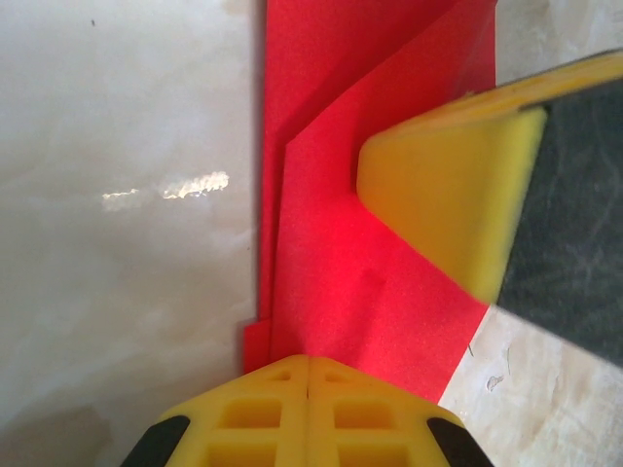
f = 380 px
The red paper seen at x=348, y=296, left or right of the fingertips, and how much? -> 1 cm to the right
